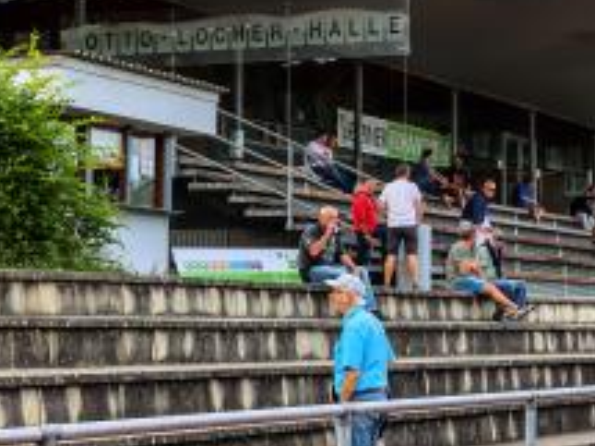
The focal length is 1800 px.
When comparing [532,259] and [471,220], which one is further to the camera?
[532,259]

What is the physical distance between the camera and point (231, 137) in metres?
25.2

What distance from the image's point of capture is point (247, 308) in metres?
16.1

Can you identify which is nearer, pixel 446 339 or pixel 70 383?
pixel 70 383

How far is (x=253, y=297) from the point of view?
1623 cm

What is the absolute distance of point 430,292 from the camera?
20.0 metres

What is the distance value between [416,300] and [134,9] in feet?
39.6

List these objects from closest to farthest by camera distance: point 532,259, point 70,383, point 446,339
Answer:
point 70,383 → point 446,339 → point 532,259

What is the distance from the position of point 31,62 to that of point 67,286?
6.01 meters

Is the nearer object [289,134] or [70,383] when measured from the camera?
[70,383]

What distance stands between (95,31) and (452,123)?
13881 mm

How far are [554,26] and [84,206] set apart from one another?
2023cm

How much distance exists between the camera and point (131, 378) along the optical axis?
1237cm

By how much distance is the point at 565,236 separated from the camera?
113 ft

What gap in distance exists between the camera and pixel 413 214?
70.4 ft

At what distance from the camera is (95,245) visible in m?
17.2

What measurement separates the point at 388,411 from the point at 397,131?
28.6m

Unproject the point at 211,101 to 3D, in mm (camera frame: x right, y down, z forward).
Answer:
(-1156, -1656, 24709)

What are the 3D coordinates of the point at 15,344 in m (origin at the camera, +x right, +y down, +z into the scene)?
(-1.89, 0.82, 12.51)

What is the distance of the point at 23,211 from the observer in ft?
53.7

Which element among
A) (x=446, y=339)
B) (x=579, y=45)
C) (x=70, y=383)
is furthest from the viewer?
(x=579, y=45)

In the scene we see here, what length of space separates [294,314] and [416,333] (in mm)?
1610

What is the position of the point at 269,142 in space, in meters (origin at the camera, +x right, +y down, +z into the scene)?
(-0.39, -1.15, 26.05)
